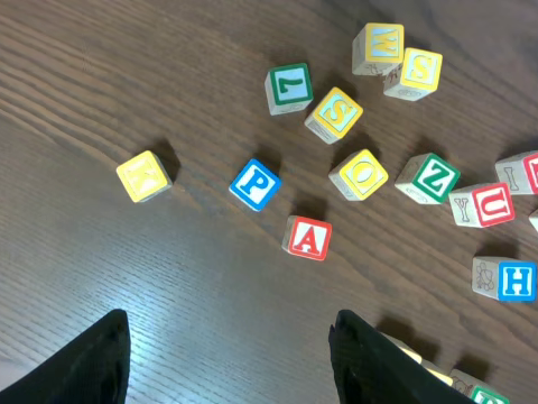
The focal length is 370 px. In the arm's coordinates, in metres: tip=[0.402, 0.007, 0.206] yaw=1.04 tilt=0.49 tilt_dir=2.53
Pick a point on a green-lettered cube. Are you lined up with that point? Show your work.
Green-lettered cube: at (428, 177)
Where the gripper would land: (215, 249)
Offset right in the image ≈ 0.164 m
Offset up in the image ≈ 0.059 m
Image right, in the arm's axes = (cos(yaw), sin(yaw)) = (cos(1.04), sin(1.04)) = (0.506, 0.862)
Image up, in the arm's axes = (-sin(yaw), cos(yaw)) = (-0.862, 0.506)
Move = offset right · image right + offset up · image up = 0.164 · (0.506, 0.862) + 0.059 · (-0.862, 0.506) = (0.032, 0.171) m
Goal = tip + move = (0.402, 0.007) + (0.032, 0.171) = (0.434, 0.178) m
Distance to move = √(0.032² + 0.171²) = 0.174 m
Lined up (within 0.02 m)? 0.174 ≥ 0.02, so no
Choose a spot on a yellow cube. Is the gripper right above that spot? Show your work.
Yellow cube: at (141, 173)
Where the gripper would land: (215, 249)
Offset right in the image ≈ -0.057 m
Offset up in the image ≈ 0.059 m
Image right, in the arm's axes = (cos(yaw), sin(yaw)) = (cos(1.04), sin(1.04)) = (0.506, 0.862)
Image up, in the arm's axes = (-sin(yaw), cos(yaw)) = (-0.862, 0.506)
Move = offset right · image right + offset up · image up = -0.057 · (0.506, 0.862) + 0.059 · (-0.862, 0.506) = (-0.080, -0.019) m
Goal = tip + move = (0.402, 0.007) + (-0.080, -0.019) = (0.322, -0.012) m
Distance to move = √((-0.080)² + (-0.019)²) = 0.082 m
Lined up (within 0.02 m)? 0.082 ≥ 0.02, so no
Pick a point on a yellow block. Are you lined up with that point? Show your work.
Yellow block: at (363, 174)
Where the gripper would land: (215, 249)
Offset right in the image ≈ 0.112 m
Offset up in the image ≈ 0.061 m
Image right, in the arm's axes = (cos(yaw), sin(yaw)) = (cos(1.04), sin(1.04)) = (0.506, 0.862)
Image up, in the arm's axes = (-sin(yaw), cos(yaw)) = (-0.862, 0.506)
Move = offset right · image right + offset up · image up = 0.112 · (0.506, 0.862) + 0.061 · (-0.862, 0.506) = (0.004, 0.127) m
Goal = tip + move = (0.402, 0.007) + (0.004, 0.127) = (0.406, 0.134) m
Distance to move = √(0.004² + 0.127²) = 0.127 m
Lined up (within 0.02 m)? 0.127 ≥ 0.02, so no
